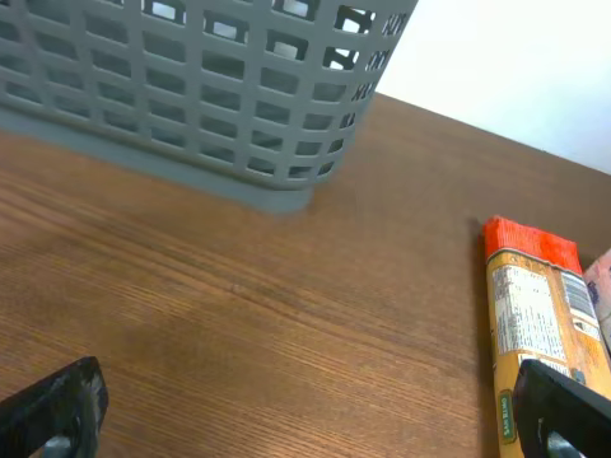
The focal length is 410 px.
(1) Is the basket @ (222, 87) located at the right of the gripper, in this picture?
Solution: no
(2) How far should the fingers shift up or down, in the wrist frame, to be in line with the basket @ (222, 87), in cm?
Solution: Viewed through the wrist-mounted camera, the basket @ (222, 87) is displaced vertically from the gripper's boresight by 4.5 cm up.
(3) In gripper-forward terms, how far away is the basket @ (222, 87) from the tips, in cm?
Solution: The forward distance from the fingertips along the tool axis to the basket @ (222, 87) is 19.3 cm.
